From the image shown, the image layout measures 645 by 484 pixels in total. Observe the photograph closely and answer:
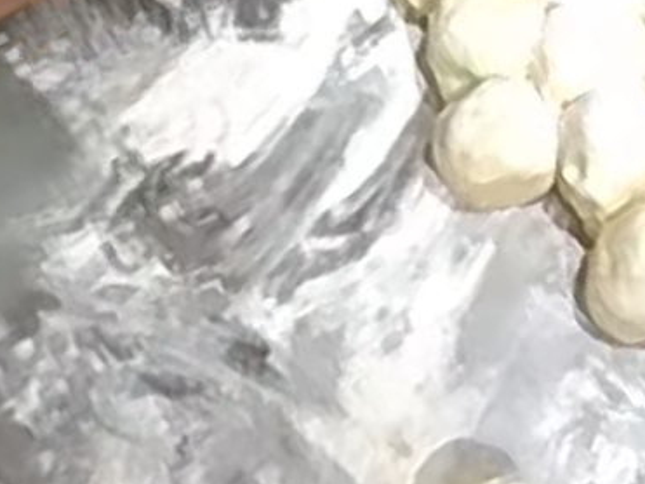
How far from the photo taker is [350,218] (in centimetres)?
64.7

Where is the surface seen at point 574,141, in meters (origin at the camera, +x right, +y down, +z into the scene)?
(0.112, -0.044, 0.606)

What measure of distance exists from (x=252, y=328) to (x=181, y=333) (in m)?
0.032

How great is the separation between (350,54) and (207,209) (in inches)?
4.10

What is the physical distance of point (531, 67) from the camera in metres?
0.624

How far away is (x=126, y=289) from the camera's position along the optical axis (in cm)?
64.2

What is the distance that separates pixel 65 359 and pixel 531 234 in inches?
8.70

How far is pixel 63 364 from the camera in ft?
2.074

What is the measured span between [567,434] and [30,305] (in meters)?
0.249

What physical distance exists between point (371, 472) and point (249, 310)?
0.307ft

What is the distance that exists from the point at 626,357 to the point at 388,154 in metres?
0.148

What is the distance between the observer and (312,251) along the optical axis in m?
0.642

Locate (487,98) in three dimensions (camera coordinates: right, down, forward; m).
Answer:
(0.073, -0.064, 0.611)

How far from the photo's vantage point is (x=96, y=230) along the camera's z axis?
651mm

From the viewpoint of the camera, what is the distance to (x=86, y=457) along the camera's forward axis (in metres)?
0.617

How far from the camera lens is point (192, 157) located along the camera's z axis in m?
0.660

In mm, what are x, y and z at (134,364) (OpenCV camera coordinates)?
(-84, 55, 632)

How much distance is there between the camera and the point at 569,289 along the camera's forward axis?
63.5 cm
